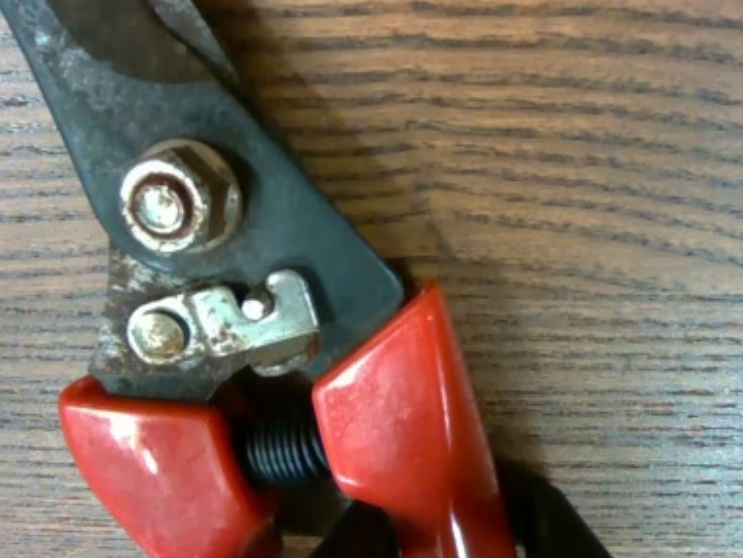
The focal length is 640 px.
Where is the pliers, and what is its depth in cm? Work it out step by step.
Location: (277, 381)
Opposite edges: (71, 449), (368, 247)
Apparent size = √((368 − 71)² + (449 − 247)²) = 359 px
True size ≈ 4.7 cm
Distance from the camera = focal length × true size / apparent size = 640 × 4.7 / 359 = 8.4 cm
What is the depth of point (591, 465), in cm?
9.4
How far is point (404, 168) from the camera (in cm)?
7.9
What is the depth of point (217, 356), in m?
0.079
